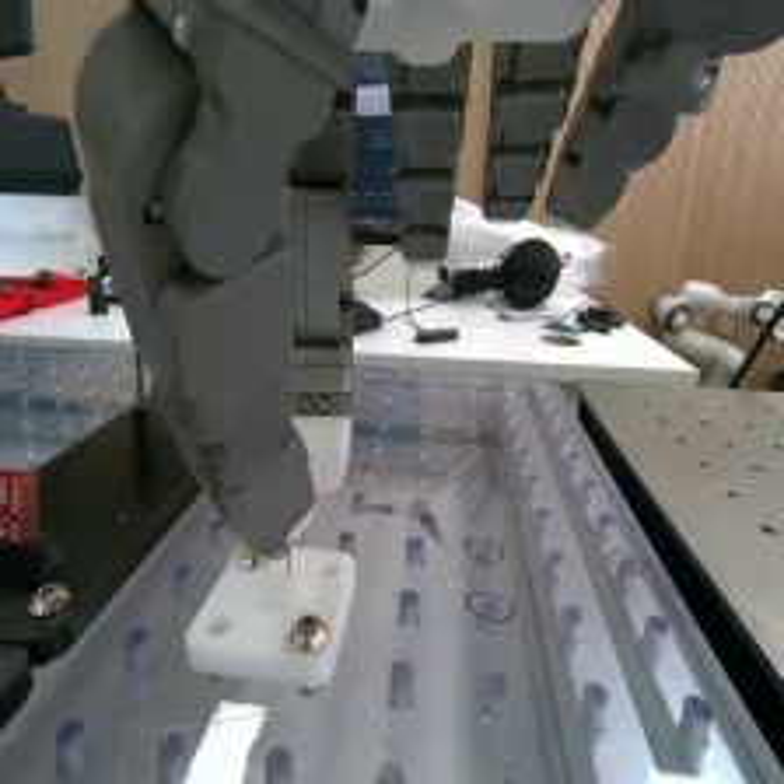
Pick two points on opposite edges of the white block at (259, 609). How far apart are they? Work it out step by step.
Real size ≈ 4.0 cm
Edge pixels: (206, 601), (344, 623)
Apparent size = √((344 − 206)² + (623 − 601)²) = 140 px
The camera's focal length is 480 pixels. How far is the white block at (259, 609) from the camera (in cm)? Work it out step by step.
Depth = focal length × real size ÷ apparent size = 480 × 4.0 ÷ 140 = 13.7 cm
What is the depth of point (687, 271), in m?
2.426
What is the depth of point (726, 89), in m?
2.252
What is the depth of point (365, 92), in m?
0.931
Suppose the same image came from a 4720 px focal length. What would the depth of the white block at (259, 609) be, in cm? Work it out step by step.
Depth = focal length × real size ÷ apparent size = 4720 × 4.0 ÷ 140 = 134.9 cm
